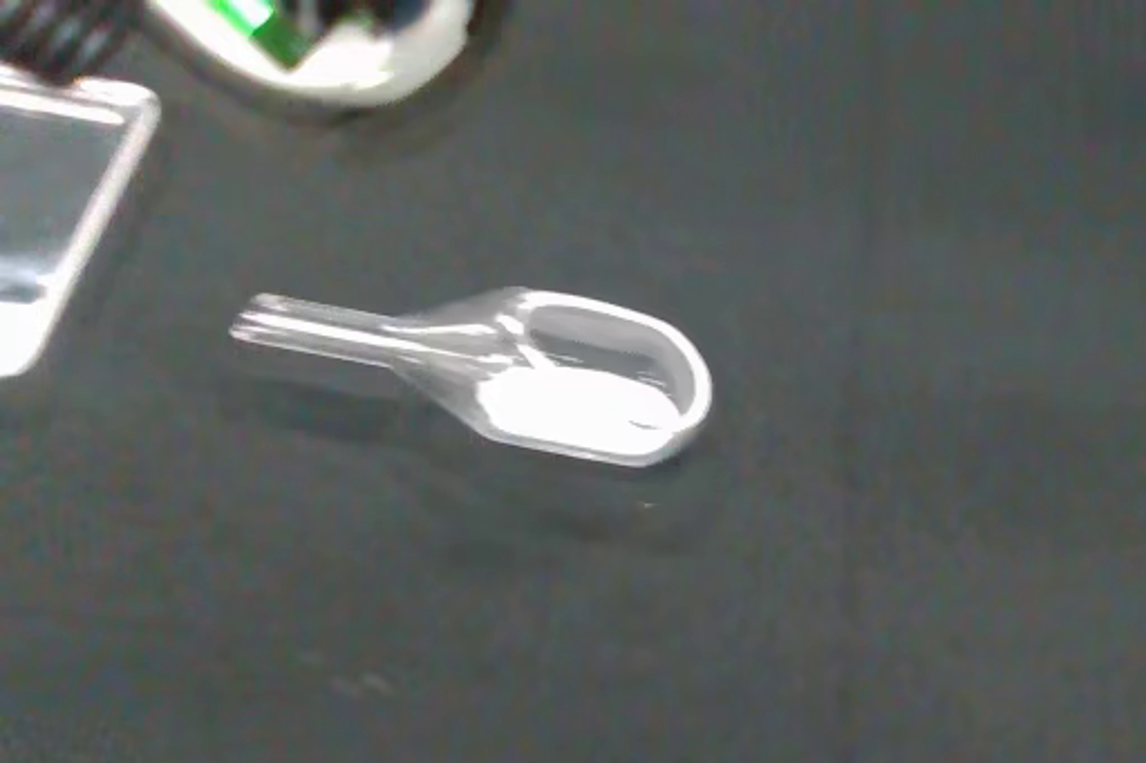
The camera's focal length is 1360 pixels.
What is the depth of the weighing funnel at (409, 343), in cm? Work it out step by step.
Physical span ≈ 11.1 cm
Endpoints: (244, 311), (711, 404)
Span in pixels = √((711 - 244)² + (404 - 311)²) = 476 px
Distance from the camera = focal length · physical span / span in pixels = 1360 · 11.1 / 476 = 31.7 cm
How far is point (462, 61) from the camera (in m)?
0.38
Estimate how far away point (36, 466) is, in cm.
29.3
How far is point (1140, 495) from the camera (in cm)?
32.8
